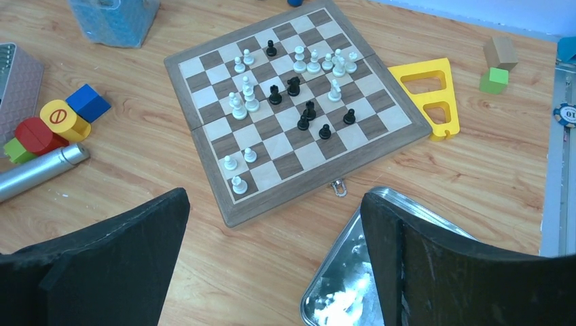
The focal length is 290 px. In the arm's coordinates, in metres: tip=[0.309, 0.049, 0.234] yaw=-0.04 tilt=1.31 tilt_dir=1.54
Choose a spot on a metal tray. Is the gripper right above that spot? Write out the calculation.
Metal tray: pixel (341, 302)
Going straight down, the gripper lands at: (286, 254)
Error right in the picture ≈ 0.060 m
Error up in the picture ≈ -0.052 m
Picture right, in the arm's axes = (cos(yaw), sin(yaw)) = (cos(-0.04), sin(-0.04)) = (0.999, -0.040)
Picture up, in the arm's axes = (-sin(yaw), cos(yaw)) = (0.040, 0.999)
Move = error right × picture right + error up × picture up = 0.060 × (0.999, -0.040) + (-0.052) × (0.040, 0.999) = (0.058, -0.054) m
Target = tip + move = (0.309, 0.049) + (0.058, -0.054) = (0.367, -0.005) m
Distance to move = √(0.058² + (-0.054)²) = 0.079 m
Lined up (within 0.02 m)? 0.079 ≥ 0.02, so no
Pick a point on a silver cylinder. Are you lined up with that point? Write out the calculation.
Silver cylinder: pixel (51, 164)
Going straight down, the gripper lands at: (286, 254)
Error right in the picture ≈ -0.311 m
Error up in the picture ≈ 0.110 m
Picture right, in the arm's axes = (cos(yaw), sin(yaw)) = (cos(-0.04), sin(-0.04)) = (0.999, -0.040)
Picture up, in the arm's axes = (-sin(yaw), cos(yaw)) = (0.040, 0.999)
Move = error right × picture right + error up × picture up = -0.311 × (0.999, -0.040) + 0.110 × (0.040, 0.999) = (-0.306, 0.122) m
Target = tip + move = (0.309, 0.049) + (-0.306, 0.122) = (0.003, 0.171) m
Distance to move = √((-0.306)² + 0.122²) = 0.329 m
Lined up (within 0.02 m)? 0.329 ≥ 0.02, so no
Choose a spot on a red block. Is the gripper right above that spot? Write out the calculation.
Red block: pixel (37, 137)
Going straight down, the gripper lands at: (286, 254)
Error right in the picture ≈ -0.340 m
Error up in the picture ≈ 0.149 m
Picture right, in the arm's axes = (cos(yaw), sin(yaw)) = (cos(-0.04), sin(-0.04)) = (0.999, -0.040)
Picture up, in the arm's axes = (-sin(yaw), cos(yaw)) = (0.040, 0.999)
Move = error right × picture right + error up × picture up = -0.340 × (0.999, -0.040) + 0.149 × (0.040, 0.999) = (-0.334, 0.162) m
Target = tip + move = (0.309, 0.049) + (-0.334, 0.162) = (-0.025, 0.211) m
Distance to move = √((-0.334)² + 0.162²) = 0.371 m
Lined up (within 0.02 m)? 0.371 ≥ 0.02, so no
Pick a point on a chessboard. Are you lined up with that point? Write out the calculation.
Chessboard: pixel (310, 139)
Going straight down, the gripper lands at: (286, 254)
Error right in the picture ≈ 0.032 m
Error up in the picture ≈ 0.139 m
Picture right, in the arm's axes = (cos(yaw), sin(yaw)) = (cos(-0.04), sin(-0.04)) = (0.999, -0.040)
Picture up, in the arm's axes = (-sin(yaw), cos(yaw)) = (0.040, 0.999)
Move = error right × picture right + error up × picture up = 0.032 × (0.999, -0.040) + 0.139 × (0.040, 0.999) = (0.038, 0.138) m
Target = tip + move = (0.309, 0.049) + (0.038, 0.138) = (0.347, 0.187) m
Distance to move = √(0.038² + 0.138²) = 0.143 m
Lined up (within 0.02 m)? 0.143 ≥ 0.02, so no
